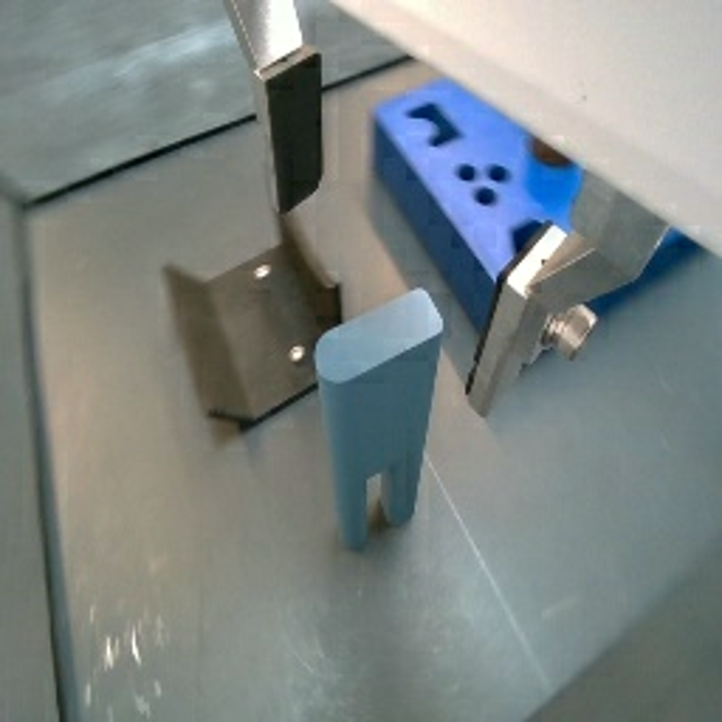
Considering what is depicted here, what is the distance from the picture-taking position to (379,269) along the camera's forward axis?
0.399 m

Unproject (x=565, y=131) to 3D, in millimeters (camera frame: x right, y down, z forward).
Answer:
(33, -27, 67)

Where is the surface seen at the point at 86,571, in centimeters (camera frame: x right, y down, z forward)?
(-17.5, 10.2, 28.8)

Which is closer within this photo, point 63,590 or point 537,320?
point 537,320

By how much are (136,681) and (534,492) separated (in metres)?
0.268

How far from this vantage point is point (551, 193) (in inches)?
14.28

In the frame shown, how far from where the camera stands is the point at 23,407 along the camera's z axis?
1.085 ft

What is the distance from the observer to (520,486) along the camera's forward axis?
1.001 feet

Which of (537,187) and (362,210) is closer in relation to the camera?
(537,187)

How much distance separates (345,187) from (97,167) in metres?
0.264

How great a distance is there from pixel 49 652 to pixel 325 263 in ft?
0.949

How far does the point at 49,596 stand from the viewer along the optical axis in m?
0.278

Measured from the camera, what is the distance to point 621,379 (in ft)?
1.119

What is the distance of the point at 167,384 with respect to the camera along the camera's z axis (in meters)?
0.351

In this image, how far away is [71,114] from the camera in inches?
17.82

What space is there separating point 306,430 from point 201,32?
370 mm

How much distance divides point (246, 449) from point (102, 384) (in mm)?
131

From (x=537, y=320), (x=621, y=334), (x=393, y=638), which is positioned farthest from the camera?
(x=621, y=334)

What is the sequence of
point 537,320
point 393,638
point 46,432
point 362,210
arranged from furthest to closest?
1. point 362,210
2. point 46,432
3. point 393,638
4. point 537,320

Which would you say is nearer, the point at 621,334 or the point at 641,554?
the point at 641,554

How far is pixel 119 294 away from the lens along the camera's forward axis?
0.395 metres

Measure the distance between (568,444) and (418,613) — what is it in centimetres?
14.4

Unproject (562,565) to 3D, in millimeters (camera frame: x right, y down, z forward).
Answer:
(135, 97, 281)
